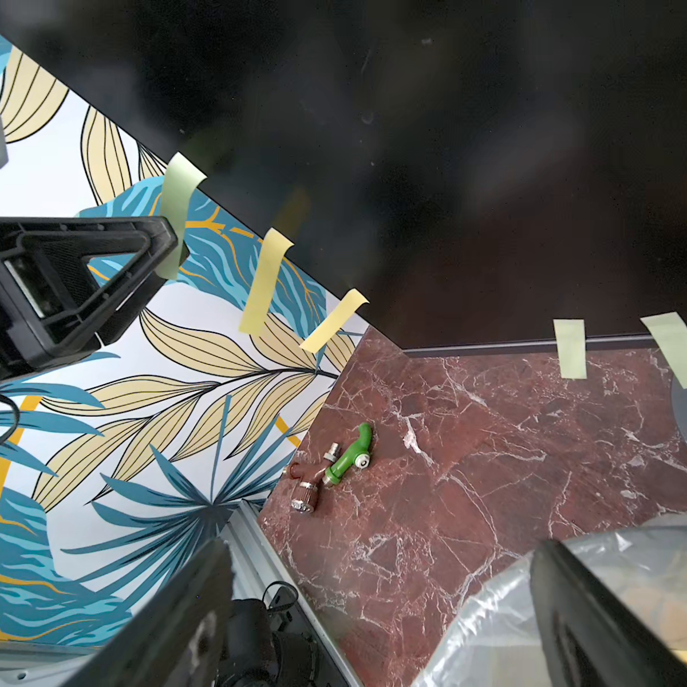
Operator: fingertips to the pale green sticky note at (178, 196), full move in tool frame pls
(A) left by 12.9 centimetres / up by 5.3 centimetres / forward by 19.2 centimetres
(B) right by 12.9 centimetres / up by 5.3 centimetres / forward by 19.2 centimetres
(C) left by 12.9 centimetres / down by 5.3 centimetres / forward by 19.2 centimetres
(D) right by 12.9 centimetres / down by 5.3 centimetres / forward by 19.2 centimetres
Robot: A
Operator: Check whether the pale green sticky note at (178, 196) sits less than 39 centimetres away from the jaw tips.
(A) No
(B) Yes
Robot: B
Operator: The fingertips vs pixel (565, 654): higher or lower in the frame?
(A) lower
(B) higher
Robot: B
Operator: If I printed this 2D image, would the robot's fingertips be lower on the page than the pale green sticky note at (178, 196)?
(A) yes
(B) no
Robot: A
